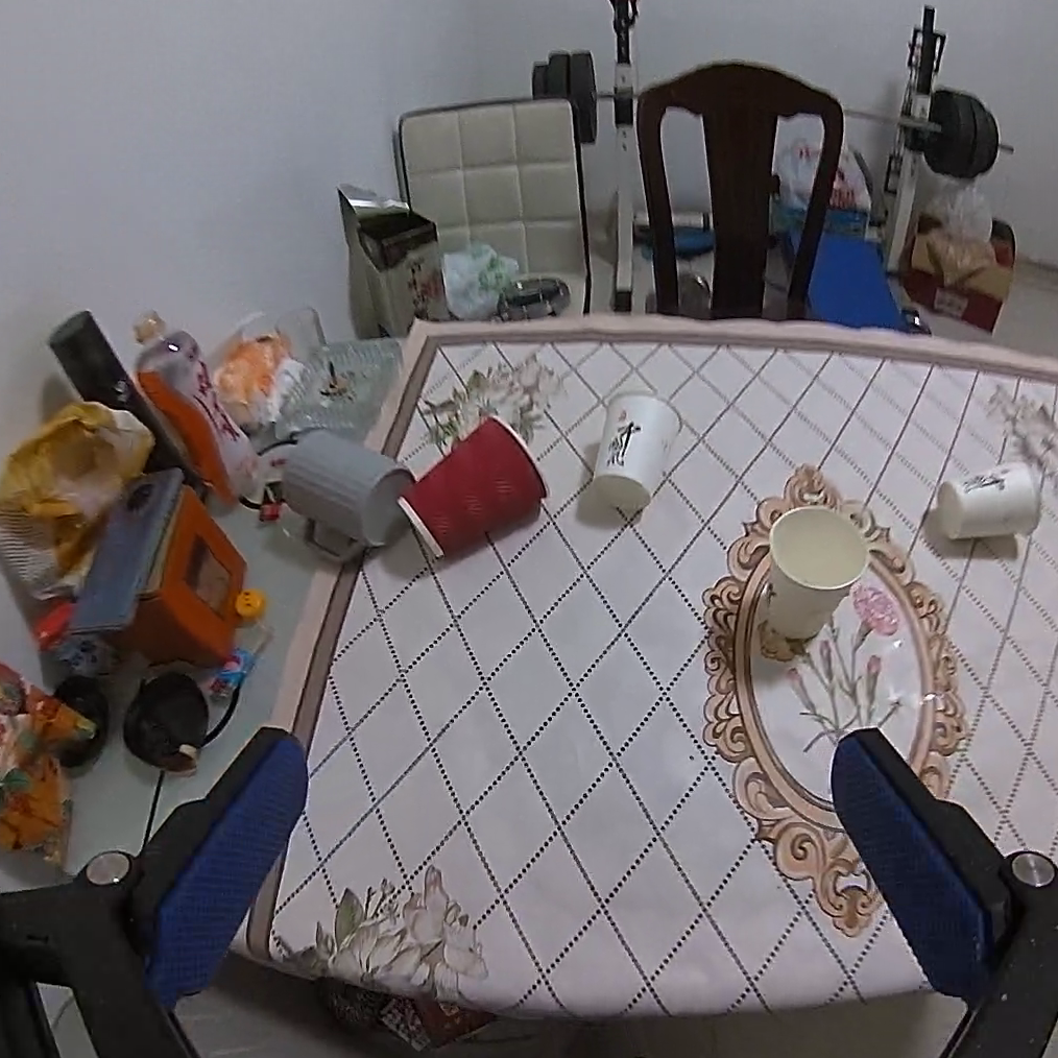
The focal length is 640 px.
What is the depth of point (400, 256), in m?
1.053
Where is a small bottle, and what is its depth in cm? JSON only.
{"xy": [174, 381], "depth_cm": 49.8}
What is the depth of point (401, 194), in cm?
129.7
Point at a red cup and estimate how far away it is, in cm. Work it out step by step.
Pixel: (487, 484)
Endpoints: (410, 521), (530, 454)
Apparent span = sqrt((530 - 410)**2 + (521 - 454)**2) = 137 px
Physical span ~ 11.3 cm
Distance = focal length * physical span / apparent span = 640 * 11.3 / 137 = 52.8 cm
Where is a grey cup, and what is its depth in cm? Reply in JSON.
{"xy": [349, 489], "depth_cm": 51.8}
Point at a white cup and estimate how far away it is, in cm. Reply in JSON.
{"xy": [818, 550], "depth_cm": 43.3}
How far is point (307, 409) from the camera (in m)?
0.676
